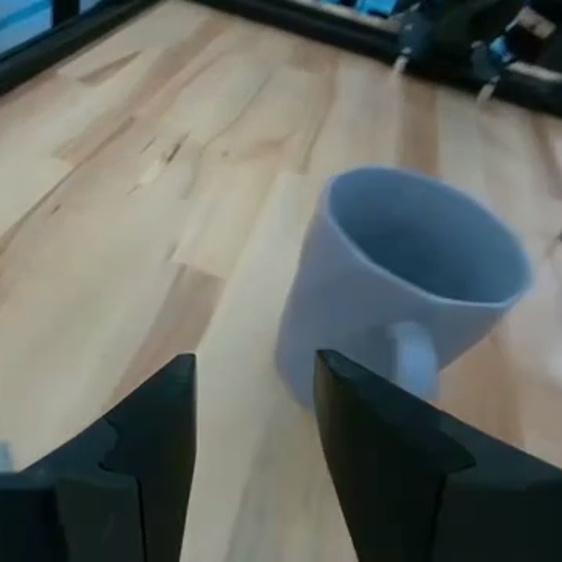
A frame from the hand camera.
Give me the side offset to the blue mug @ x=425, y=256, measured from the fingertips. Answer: right 94 mm
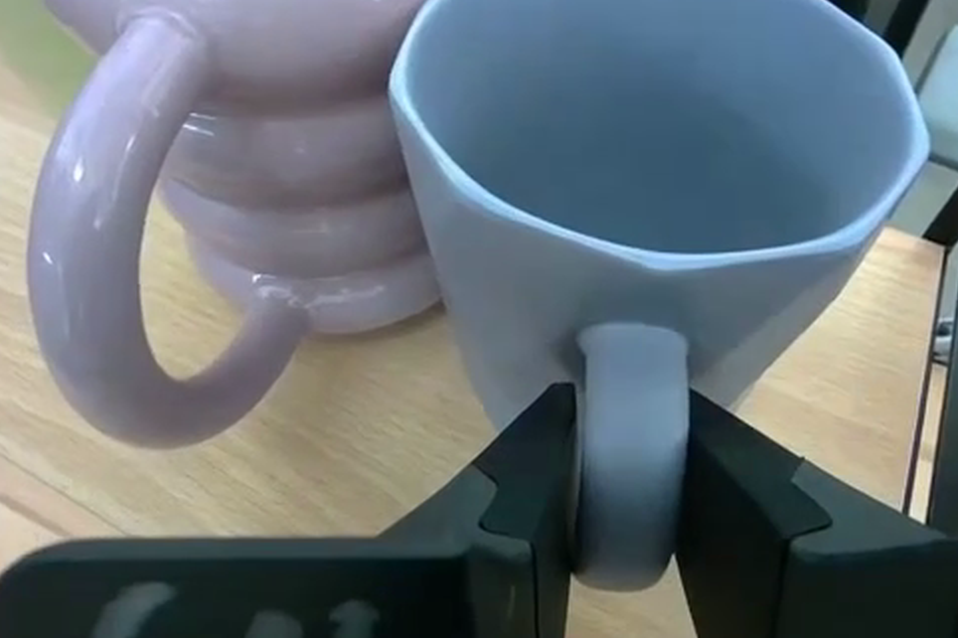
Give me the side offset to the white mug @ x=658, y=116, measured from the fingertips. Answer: right 14 mm
